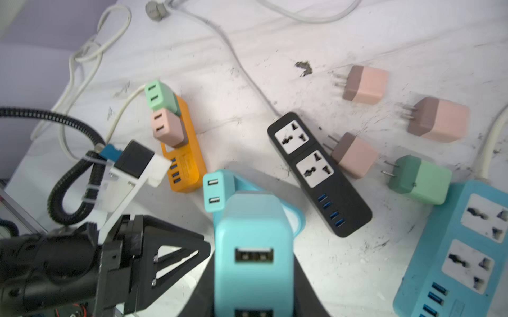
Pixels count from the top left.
A helper must lay a rope straight from the camera to one object. Which requires the longest rope, the orange strip at (x=192, y=153) or the teal plug at (x=253, y=236)? -> The orange strip.
If this scene were split into depth-ordered layers for compositing, would the layer for the blue strip at (x=436, y=241) sit above the layer for the teal plug at (x=253, y=236)? -> No.
To push the orange strip at (x=192, y=153) toward the blue strip at (x=436, y=241), which side of the orange strip at (x=192, y=153) does my hand go on, left or right, from the camera's view? -> Left.
If a person looks straight into the lens, is the loose green plug at (x=421, y=181) on their left side relative to the black strip at (x=321, y=176)? -> Yes.
To move the black strip at (x=321, y=176) onto the spot of the orange strip at (x=192, y=153) by the shortest path, which way does it go in the image, left or right? -> Left.
A scanner reads this picture one horizontal line at a time, beginning with the top line. Which of the orange strip at (x=192, y=153) or the blue strip at (x=436, y=241) does it reach first? -> The orange strip.
